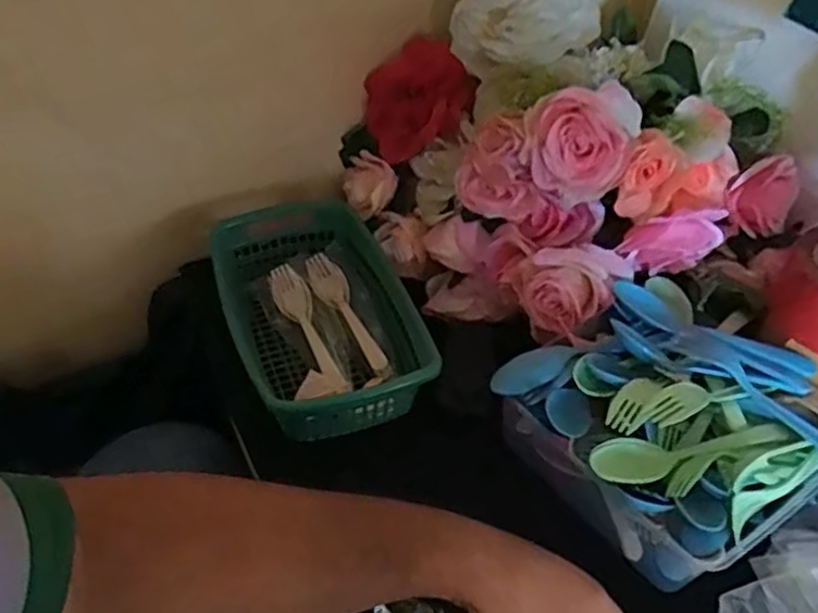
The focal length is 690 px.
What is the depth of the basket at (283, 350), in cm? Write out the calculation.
Edges: (274, 206), (369, 429)
Actual size ~ 21.5 cm
Size in pixels = sqrt((369 - 274)**2 + (429 - 206)**2) = 242 px
Depth = focal length * actual size / size in pixels = 690 * 21.5 / 242 = 61.3 cm
